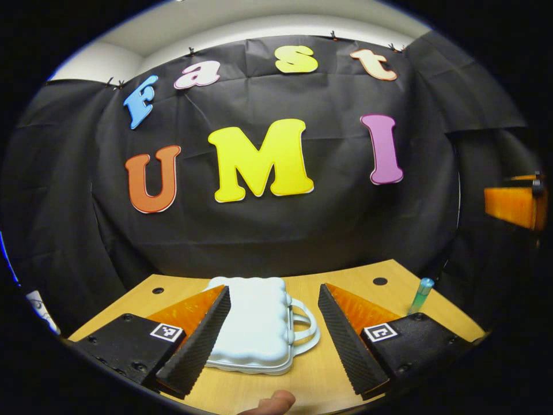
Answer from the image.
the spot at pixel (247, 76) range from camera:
58.1 cm
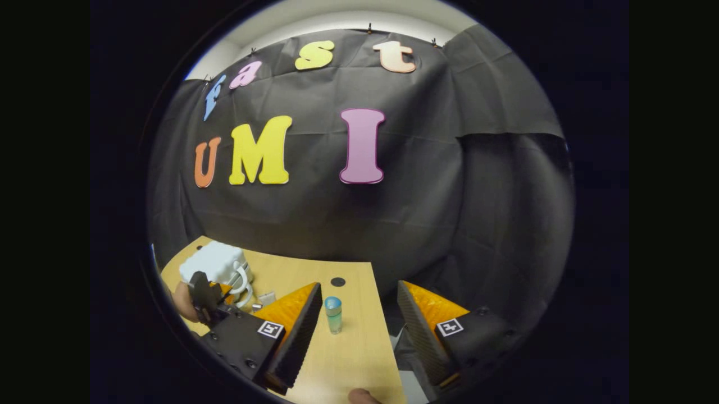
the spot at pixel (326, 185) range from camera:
64.6 cm
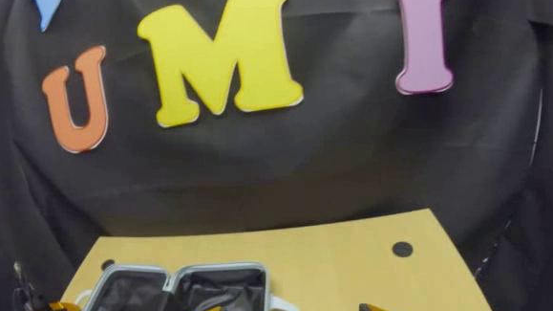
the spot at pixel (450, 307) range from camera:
46.1 cm
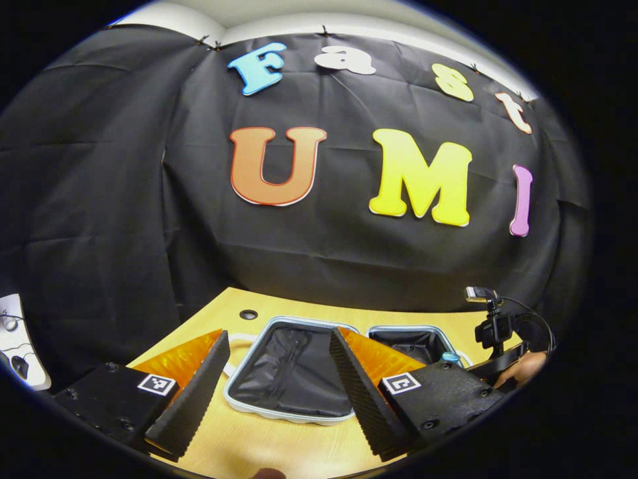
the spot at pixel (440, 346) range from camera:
40.3 cm
